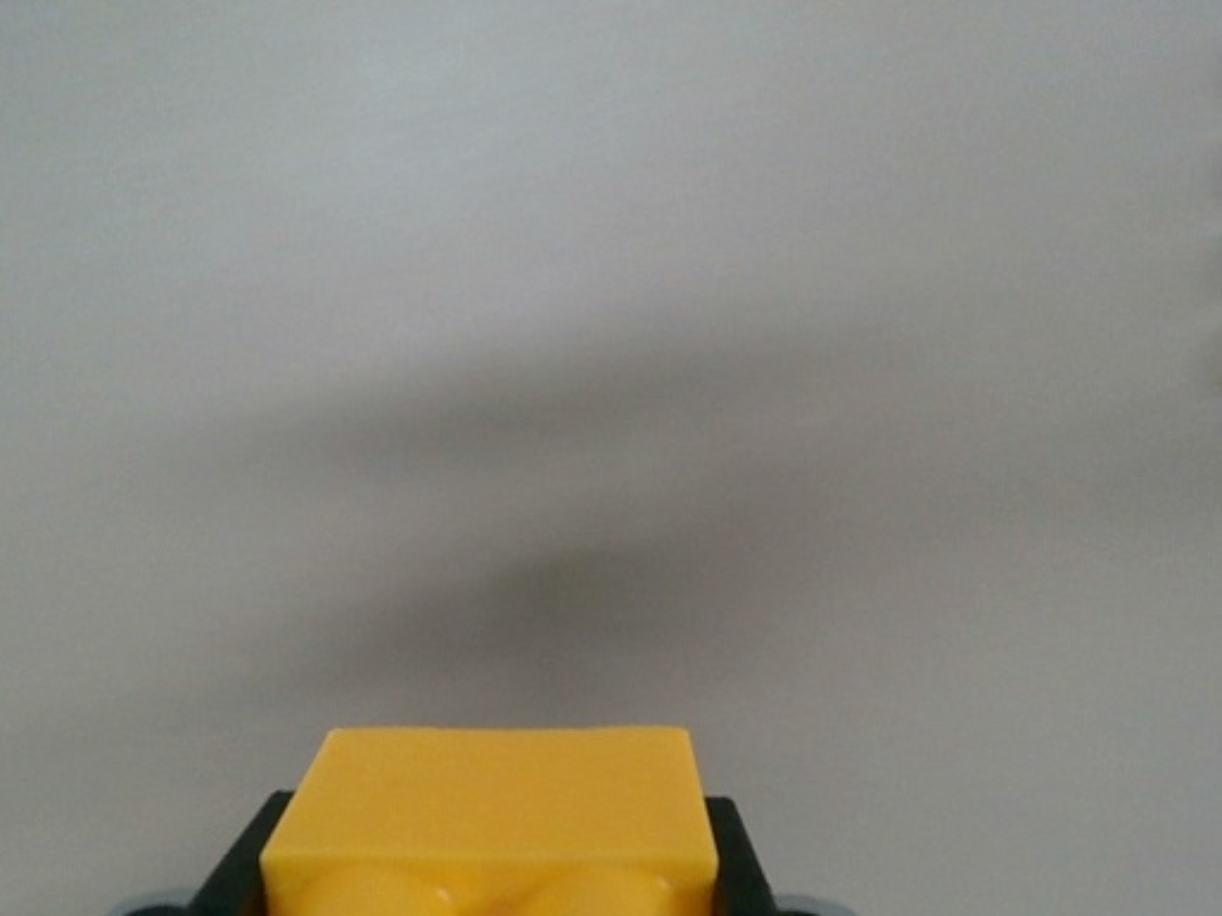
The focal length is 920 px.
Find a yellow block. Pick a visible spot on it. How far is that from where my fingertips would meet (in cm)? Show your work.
Where the fingertips would meet: pixel (502, 835), depth ≈ 16.4 cm
Yellow block: pixel (475, 886), depth ≈ 12.4 cm
Ahead = object depth - fingertip depth = 12.4 - 16.4 = -4.0 cm
Right of the fingertips ≈ -0.1 cm
Down from the fingertips ≈ -0.8 cm
Straight-line distance = √(ahead² + right² + down²) = √((-4.0)² + (-0.1)² + (-0.8)²) = 4.1 cm
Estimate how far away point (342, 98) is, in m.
0.29
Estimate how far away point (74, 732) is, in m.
0.33
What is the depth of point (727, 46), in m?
0.29
